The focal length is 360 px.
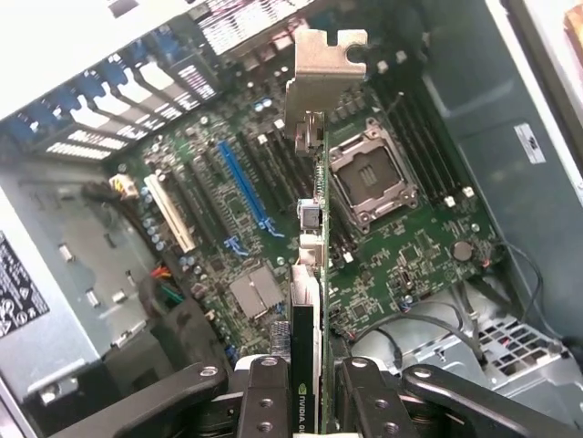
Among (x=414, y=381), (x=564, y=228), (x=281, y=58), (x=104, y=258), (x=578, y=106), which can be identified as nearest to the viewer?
(x=414, y=381)

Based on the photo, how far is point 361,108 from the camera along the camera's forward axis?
14.14 inches

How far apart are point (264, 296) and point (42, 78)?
0.846 feet

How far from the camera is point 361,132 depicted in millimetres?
363

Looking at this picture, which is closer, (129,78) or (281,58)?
(129,78)

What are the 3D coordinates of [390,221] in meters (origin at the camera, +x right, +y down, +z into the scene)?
(0.103, -0.002, 0.372)

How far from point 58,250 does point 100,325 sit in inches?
2.42

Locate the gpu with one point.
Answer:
[319, 274]

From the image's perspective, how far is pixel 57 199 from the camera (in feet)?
0.927

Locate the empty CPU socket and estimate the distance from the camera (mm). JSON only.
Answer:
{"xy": [373, 178], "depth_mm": 366}

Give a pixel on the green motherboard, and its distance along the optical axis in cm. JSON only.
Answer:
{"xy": [401, 255], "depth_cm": 37.4}

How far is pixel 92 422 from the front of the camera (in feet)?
0.248

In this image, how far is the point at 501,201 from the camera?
33.2 centimetres

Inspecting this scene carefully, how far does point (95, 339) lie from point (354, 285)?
0.243m

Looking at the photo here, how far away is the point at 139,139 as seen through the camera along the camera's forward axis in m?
0.371

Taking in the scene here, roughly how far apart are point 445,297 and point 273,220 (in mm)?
204

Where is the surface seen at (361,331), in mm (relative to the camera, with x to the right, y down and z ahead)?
(75, 115, 380)

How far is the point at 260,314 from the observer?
0.375m

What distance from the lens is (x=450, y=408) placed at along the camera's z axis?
89 millimetres

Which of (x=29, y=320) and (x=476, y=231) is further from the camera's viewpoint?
(x=476, y=231)
